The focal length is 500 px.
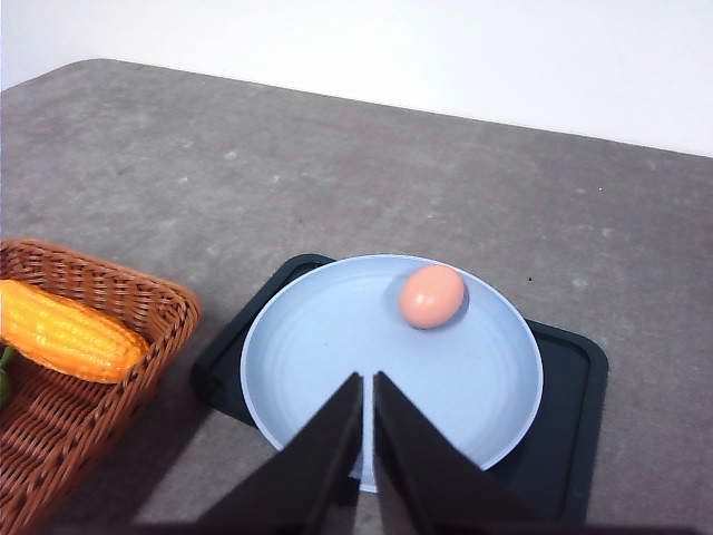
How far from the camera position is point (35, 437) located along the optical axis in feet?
1.041

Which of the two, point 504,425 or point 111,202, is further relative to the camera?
point 111,202

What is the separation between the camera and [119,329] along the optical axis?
33.7 centimetres

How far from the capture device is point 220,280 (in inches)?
17.43

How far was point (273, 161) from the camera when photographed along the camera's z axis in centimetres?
59.8

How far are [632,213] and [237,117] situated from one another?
499mm

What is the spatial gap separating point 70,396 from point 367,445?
0.310 metres

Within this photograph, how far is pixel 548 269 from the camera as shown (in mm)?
448

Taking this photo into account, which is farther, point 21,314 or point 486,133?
point 486,133

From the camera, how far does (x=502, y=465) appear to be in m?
0.308

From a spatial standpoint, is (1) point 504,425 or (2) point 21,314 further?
(2) point 21,314

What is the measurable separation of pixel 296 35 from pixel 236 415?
1.831 feet

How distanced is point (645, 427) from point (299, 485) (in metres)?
0.329

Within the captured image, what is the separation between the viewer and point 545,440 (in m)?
0.320

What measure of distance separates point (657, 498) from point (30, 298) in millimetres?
417

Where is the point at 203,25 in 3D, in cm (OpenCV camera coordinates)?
(-24.2, -35.8, 75.3)

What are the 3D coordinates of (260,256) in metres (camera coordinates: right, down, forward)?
(-0.098, -0.009, 0.466)

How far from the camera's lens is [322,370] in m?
0.356

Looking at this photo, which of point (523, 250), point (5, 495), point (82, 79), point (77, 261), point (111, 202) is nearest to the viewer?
point (5, 495)

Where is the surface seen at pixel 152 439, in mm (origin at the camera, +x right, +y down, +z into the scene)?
(-139, 112, 328)

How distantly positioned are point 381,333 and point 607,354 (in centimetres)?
16.8

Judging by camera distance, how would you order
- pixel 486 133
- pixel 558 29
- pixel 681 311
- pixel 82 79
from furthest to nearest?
1. pixel 82 79
2. pixel 486 133
3. pixel 558 29
4. pixel 681 311

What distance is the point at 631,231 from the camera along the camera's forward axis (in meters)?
0.487
